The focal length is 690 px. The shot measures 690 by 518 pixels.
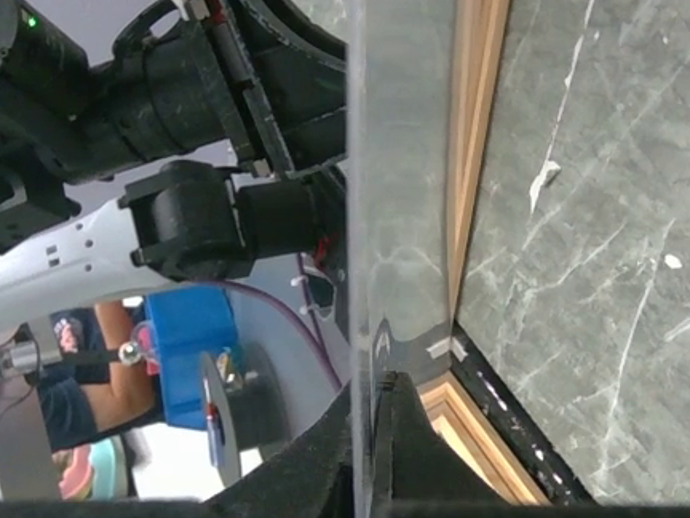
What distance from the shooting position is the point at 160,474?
308.1 centimetres

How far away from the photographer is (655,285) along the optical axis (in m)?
0.268

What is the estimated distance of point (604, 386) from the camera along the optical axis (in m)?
0.307

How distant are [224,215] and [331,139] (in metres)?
0.187

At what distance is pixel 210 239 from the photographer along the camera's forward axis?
1.730 feet

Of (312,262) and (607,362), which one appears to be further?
(312,262)

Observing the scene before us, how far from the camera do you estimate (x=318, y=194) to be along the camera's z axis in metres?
0.580

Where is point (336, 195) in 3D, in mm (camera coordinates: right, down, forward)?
(-6, -50, 564)

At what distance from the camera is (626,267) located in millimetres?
282

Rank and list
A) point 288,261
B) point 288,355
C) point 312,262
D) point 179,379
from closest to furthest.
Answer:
1. point 312,262
2. point 288,261
3. point 288,355
4. point 179,379

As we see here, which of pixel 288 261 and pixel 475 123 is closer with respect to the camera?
pixel 475 123

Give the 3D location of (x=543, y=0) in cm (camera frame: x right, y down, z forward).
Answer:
(8.9, -11.4, 30.6)

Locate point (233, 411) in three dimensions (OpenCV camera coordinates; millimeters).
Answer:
(-137, 191, 873)

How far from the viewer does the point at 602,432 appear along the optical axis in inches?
12.25

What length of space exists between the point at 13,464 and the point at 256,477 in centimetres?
107.4

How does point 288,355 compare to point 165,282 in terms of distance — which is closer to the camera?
point 165,282

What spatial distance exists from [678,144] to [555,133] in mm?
71

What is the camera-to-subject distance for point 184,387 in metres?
1.040

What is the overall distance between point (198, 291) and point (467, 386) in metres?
0.678

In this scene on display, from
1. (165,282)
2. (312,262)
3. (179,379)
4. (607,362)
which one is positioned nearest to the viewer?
(607,362)

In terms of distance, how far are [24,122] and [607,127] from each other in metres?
0.267

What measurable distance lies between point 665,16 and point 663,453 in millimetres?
174

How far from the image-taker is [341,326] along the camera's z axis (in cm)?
61.6
